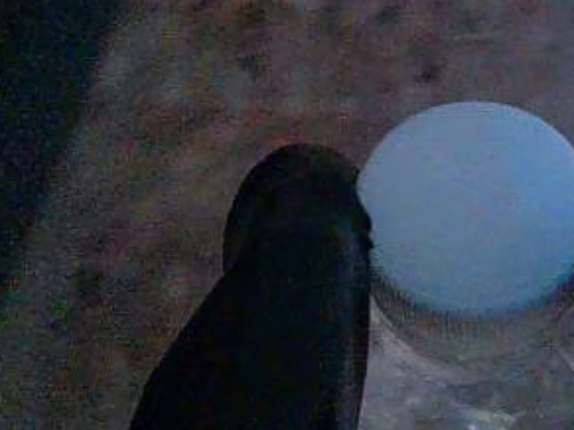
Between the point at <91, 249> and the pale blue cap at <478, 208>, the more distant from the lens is the point at <91, 249>.
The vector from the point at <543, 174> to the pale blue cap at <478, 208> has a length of 9 mm.
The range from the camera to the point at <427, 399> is 110 mm.
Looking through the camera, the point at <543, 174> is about 88 mm away.
